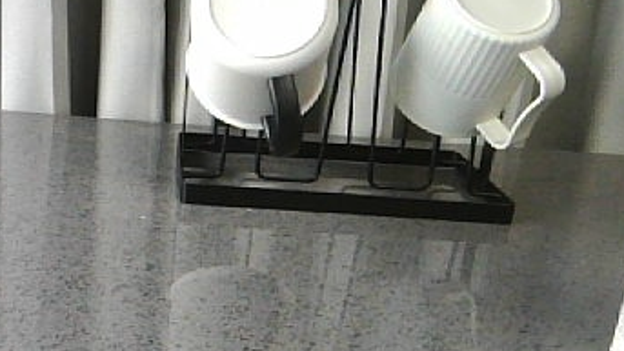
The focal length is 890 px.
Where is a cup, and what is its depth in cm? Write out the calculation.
Position in the image: (472, 48)
Opposite edges: (419, 16), (561, 91)
Size in pixels = sqrt((561 - 419)**2 + (91 - 16)**2) = 161 px
Physical size ~ 9.6 cm
Depth = focal length * physical size / size in pixels = 890 * 9.6 / 161 = 53.1 cm
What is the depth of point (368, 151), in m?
0.696
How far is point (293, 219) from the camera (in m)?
0.573
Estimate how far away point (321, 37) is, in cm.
51.4
